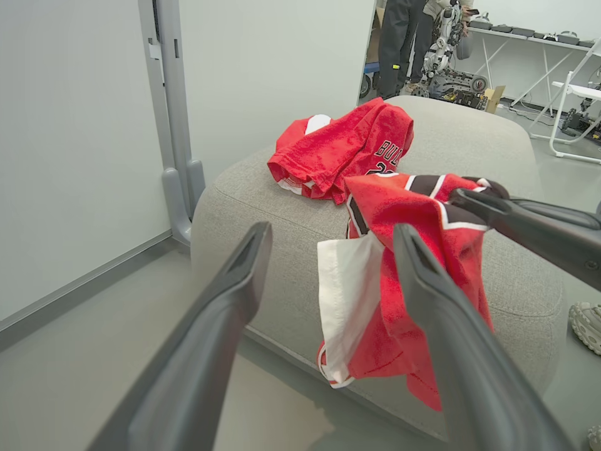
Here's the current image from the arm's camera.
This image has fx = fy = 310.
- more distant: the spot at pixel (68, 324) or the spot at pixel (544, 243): The spot at pixel (68, 324).
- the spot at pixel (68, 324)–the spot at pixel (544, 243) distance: 77.8 centimeters.
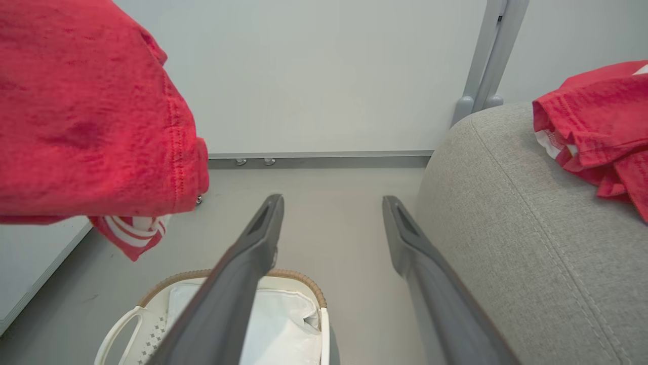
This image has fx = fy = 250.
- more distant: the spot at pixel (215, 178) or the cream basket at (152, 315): The spot at pixel (215, 178).
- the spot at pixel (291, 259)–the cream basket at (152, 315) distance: 27.5 centimeters.
